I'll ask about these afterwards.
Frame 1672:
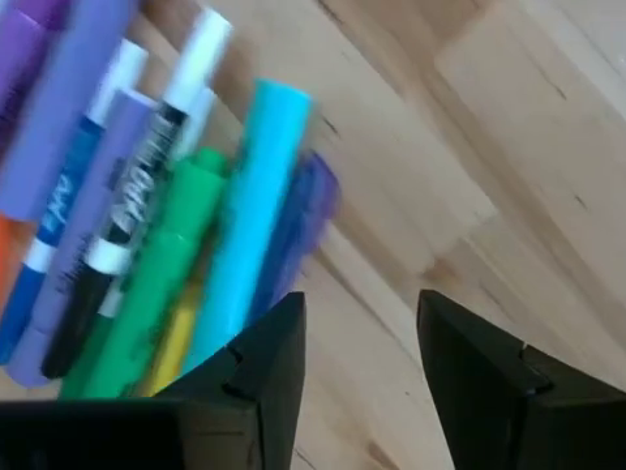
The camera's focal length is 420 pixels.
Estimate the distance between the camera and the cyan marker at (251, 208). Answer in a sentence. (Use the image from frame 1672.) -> The image puts the cyan marker at (251, 208) at a depth of 5.3 inches.
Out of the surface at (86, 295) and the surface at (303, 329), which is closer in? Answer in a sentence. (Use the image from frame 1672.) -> Between the surface at (303, 329) and the surface at (86, 295), the nearer to the camera turns out to be the surface at (303, 329).
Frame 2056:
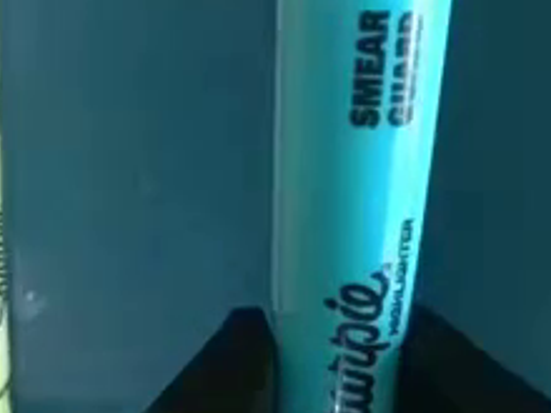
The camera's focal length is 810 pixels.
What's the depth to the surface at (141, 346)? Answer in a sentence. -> By my estimate, the surface at (141, 346) is 7.9 inches from the camera.
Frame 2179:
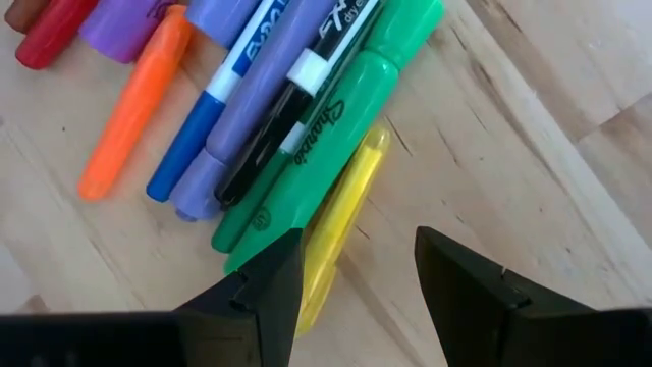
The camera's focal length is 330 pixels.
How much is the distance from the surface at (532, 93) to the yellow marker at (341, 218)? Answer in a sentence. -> Going straight from the surface at (532, 93) to the yellow marker at (341, 218) covers 3.1 inches.
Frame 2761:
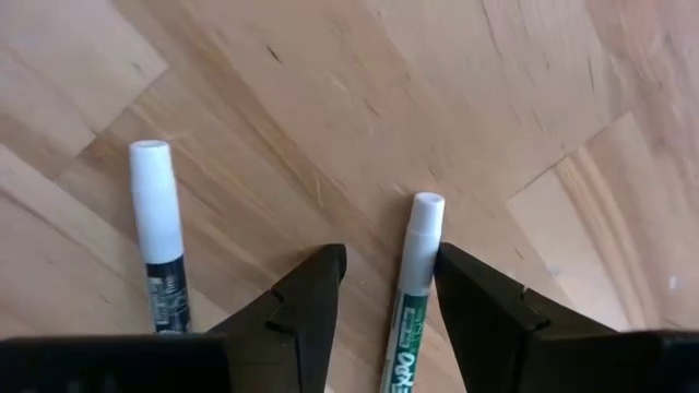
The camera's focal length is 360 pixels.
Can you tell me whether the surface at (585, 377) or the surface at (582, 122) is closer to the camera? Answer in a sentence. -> In the depth comparison of the surface at (585, 377) and the surface at (582, 122), the closer one is the surface at (585, 377).
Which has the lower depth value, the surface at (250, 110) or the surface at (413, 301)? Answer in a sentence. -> In the depth comparison of the surface at (250, 110) and the surface at (413, 301), the closer one is the surface at (250, 110).
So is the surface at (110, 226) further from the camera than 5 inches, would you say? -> No
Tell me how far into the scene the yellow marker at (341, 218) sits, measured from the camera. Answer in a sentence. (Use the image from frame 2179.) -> The z-distance from the camera to the yellow marker at (341, 218) is 4.8 inches.
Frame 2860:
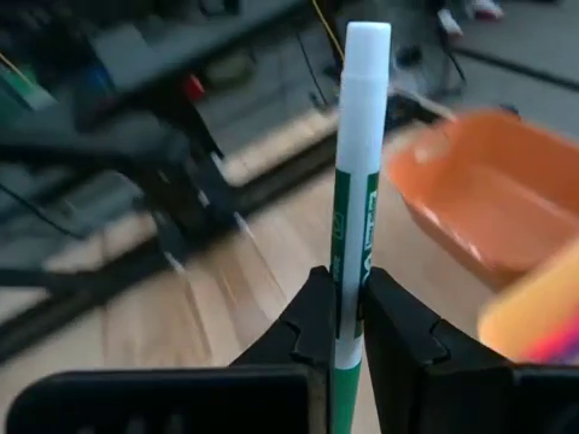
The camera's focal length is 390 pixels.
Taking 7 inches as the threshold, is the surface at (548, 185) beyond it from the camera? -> Yes
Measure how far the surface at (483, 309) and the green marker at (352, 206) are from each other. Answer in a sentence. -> The actual distance between the surface at (483, 309) and the green marker at (352, 206) is close to 12.8 inches.
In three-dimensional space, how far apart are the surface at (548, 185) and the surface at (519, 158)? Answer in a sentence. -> The vector from the surface at (548, 185) to the surface at (519, 158) has a length of 1.7 inches.
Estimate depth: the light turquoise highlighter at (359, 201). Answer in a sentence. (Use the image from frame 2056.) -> By my estimate, the light turquoise highlighter at (359, 201) is 3.4 inches from the camera.
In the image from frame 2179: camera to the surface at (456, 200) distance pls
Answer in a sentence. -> Looking through the camera, the surface at (456, 200) is about 4.8 inches away.
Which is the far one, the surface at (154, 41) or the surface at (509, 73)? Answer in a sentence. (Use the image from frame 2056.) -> For the surface at (154, 41) versus the surface at (509, 73), the deeper object is the surface at (154, 41).
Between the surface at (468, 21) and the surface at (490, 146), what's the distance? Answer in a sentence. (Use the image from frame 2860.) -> The 3D distance between the surface at (468, 21) and the surface at (490, 146) comes to 111.6 inches.
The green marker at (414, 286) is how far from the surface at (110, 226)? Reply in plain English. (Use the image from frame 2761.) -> Straight-line distance, the surface at (110, 226) to the green marker at (414, 286): 3.0 inches.
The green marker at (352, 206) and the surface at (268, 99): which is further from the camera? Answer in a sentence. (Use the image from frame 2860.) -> Out of the green marker at (352, 206) and the surface at (268, 99), the one further from the camera is the surface at (268, 99).
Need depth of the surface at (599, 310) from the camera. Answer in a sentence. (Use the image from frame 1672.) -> The range from the camera to the surface at (599, 310) is 5.3 inches.
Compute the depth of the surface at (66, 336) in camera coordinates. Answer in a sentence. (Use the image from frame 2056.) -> The surface at (66, 336) appears at a camera distance of 7.7 inches.
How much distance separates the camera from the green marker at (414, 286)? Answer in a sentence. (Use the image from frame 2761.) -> The green marker at (414, 286) appears at a camera distance of 3.7 inches.
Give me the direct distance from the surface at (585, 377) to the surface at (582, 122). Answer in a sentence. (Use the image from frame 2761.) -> A straight line from the surface at (585, 377) to the surface at (582, 122) would be 2.5 inches long.
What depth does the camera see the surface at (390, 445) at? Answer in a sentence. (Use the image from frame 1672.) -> The camera sees the surface at (390, 445) at a depth of 6.2 inches.
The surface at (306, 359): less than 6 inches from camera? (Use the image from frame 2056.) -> Yes
